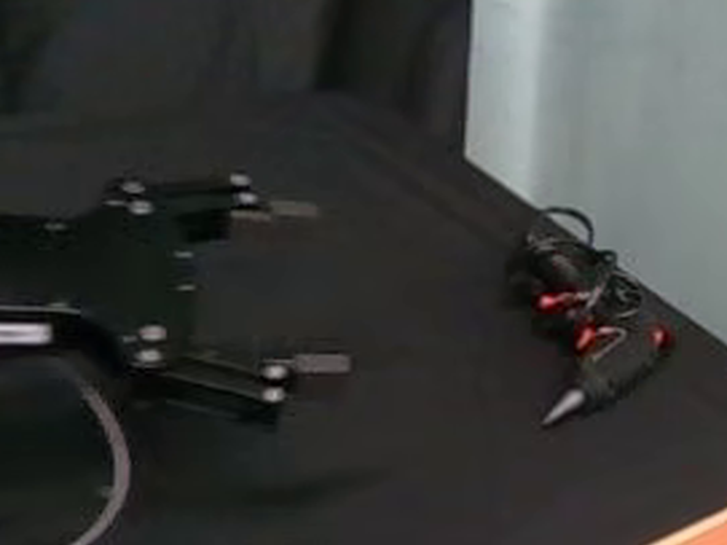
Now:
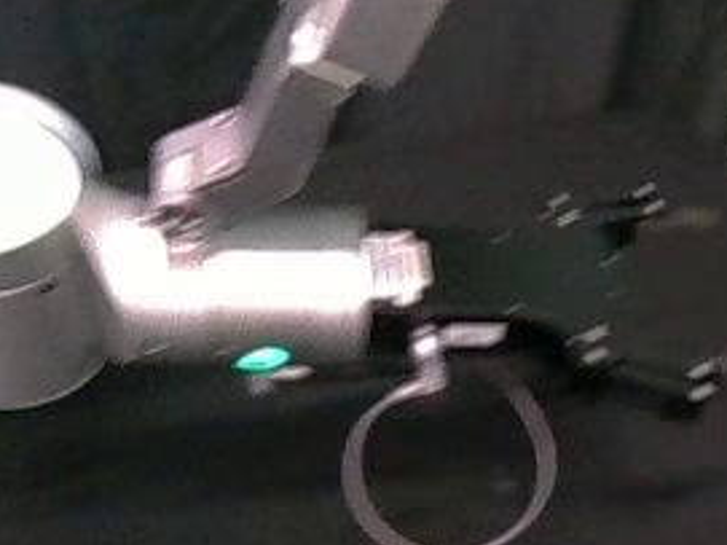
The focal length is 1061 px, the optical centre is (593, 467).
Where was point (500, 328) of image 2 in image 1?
[43, 326]
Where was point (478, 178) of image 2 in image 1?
[154, 158]
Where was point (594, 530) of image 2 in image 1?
[199, 538]
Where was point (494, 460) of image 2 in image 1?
[90, 467]
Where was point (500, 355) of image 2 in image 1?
[57, 355]
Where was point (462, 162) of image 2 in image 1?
[140, 140]
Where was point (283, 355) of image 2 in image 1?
out of view
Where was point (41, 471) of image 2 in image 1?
out of view
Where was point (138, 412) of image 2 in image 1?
out of view
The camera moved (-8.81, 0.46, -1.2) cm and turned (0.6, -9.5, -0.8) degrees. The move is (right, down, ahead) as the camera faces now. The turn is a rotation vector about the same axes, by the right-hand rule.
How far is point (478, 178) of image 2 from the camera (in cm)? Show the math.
Match in image 1: (154, 158)
Lens distortion: small
Corrected for the turn = (154, 158) rotated by (-0.6, 9.5, 0.8) degrees = (353, 181)
Disparity in x = 353 - 478 = -125 px
Pixels from centre = 353 - 593 = -240 px
Depth = (focal length * move right - pixels from centre * move ahead) / disparity = (1061 * (-8.81) - (-240) * (-1.2)) / (-125) = (-9347.41 - 288) / (-125) = -9635.41 / (-125) = 77.1 cm
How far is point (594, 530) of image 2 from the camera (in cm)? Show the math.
Match in image 1: (199, 538)
Lens distortion: small
Corrected for the turn = (199, 538) rotated by (-0.6, 9.5, 0.8) degrees = (388, 542)
Disparity in x = 388 - 594 = -206 px
Pixels from centre = 388 - 593 = -205 px
Depth = (focal length * move right - pixels from centre * move ahead) / disparity = (1061 * (-8.81) - (-205) * (-1.2)) / (-206) = (-9347.41 - 246) / (-206) = -9593.41 / (-206) = 46.6 cm
